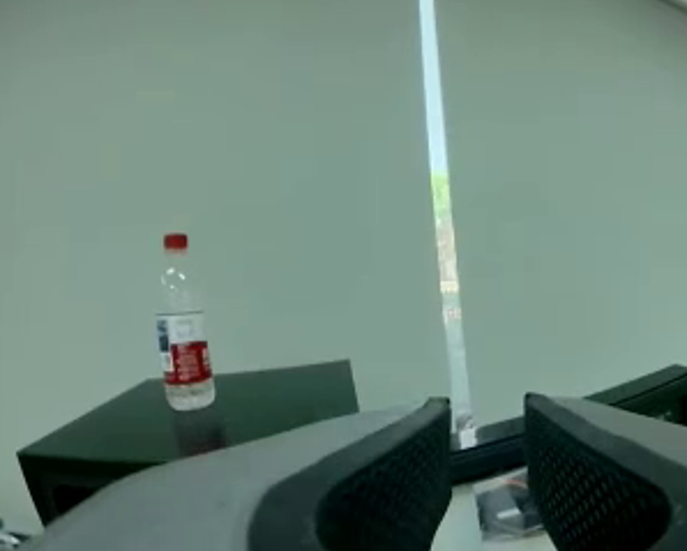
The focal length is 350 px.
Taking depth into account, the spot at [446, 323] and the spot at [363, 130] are 58.9 cm apart.
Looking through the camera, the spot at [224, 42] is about 91.4 cm away.
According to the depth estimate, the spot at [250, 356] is 93.7 cm from the camera.
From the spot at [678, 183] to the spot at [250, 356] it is 170.0 cm.
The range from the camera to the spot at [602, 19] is 94.6 cm.
